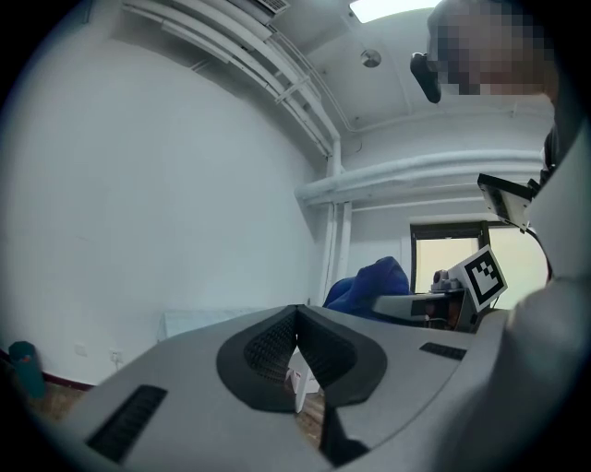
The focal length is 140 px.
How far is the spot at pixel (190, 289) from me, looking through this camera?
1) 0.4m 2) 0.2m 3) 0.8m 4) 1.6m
3) 0.8m
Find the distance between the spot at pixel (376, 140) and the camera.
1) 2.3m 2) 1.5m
2) 1.5m
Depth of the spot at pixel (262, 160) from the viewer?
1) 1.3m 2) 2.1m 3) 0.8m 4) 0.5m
1) 1.3m
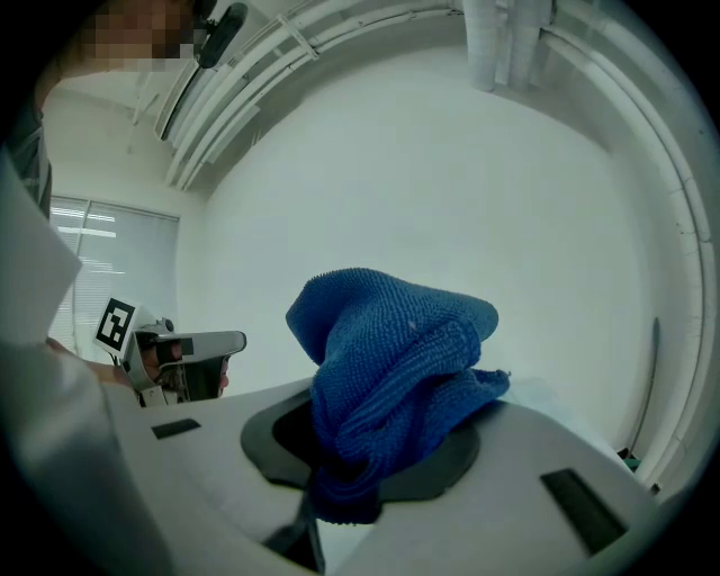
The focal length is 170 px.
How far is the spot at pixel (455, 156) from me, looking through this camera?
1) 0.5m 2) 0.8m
1) 0.5m
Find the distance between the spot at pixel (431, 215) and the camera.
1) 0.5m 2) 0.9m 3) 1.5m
1) 0.5m
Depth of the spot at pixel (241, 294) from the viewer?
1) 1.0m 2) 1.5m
1) 1.0m
